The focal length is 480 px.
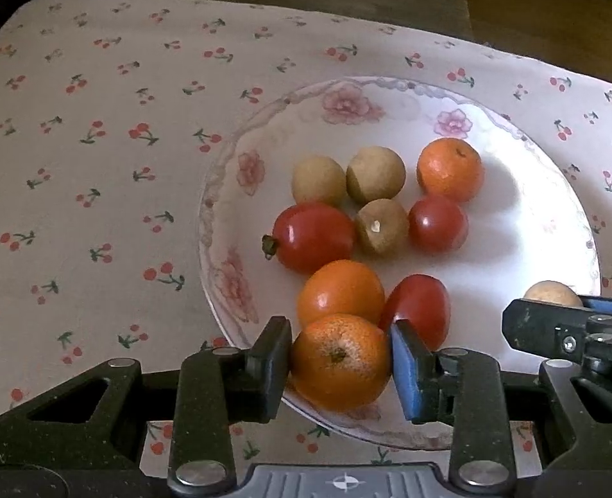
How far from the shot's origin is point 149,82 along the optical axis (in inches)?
10.70

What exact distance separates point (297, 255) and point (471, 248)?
0.301ft

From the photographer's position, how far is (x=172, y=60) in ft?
0.928

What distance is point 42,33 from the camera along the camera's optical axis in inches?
11.33

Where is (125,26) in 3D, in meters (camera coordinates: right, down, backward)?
(-0.130, -0.153, -0.294)

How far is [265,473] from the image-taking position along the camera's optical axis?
0.210ft

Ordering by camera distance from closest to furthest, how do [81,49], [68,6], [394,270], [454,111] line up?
[394,270] < [454,111] < [81,49] < [68,6]

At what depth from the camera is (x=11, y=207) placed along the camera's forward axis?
0.715ft

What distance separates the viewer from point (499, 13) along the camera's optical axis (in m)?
0.826

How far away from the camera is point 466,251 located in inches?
9.01

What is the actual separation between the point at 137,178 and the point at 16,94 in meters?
0.118

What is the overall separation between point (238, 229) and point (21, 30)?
25.4 cm

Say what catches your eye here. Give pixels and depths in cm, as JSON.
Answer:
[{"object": "cherry-print cloth", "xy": [45, 185], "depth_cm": 22.8}, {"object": "white flowered plate", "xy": [546, 230], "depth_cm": 22.4}, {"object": "small orange", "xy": [340, 362], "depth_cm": 13.9}]

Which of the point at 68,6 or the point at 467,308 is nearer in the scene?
the point at 467,308

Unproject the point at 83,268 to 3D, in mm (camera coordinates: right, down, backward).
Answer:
(-105, 10, -209)

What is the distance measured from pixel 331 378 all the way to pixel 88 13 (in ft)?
1.036

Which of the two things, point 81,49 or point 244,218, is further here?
point 81,49

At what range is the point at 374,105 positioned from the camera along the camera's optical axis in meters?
0.247
